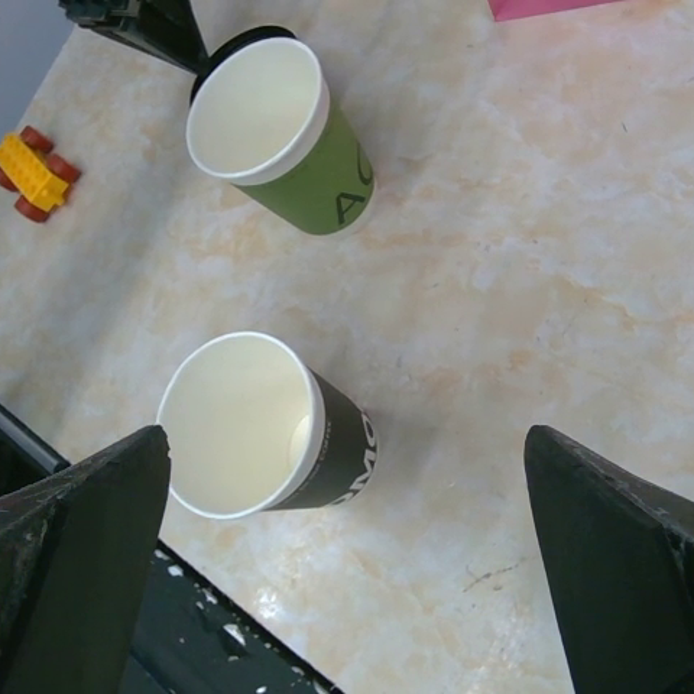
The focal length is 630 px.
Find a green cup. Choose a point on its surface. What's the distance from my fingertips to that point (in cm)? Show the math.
Where the fingertips would meet: pixel (346, 437), depth ≈ 14.9 cm
Green cup: pixel (266, 129), depth ≈ 39.2 cm
Ahead = object depth - fingertip depth = 39.2 - 14.9 = 24.3 cm
Right of the fingertips ≈ -5.7 cm
Down from the fingertips ≈ -16.0 cm
Distance = √(ahead² + right² + down²) = √(24.3² + (-5.7)² + (-16.0)²) = 29.6 cm
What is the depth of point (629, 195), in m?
0.35
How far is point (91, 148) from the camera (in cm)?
58.0
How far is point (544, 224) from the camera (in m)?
0.37
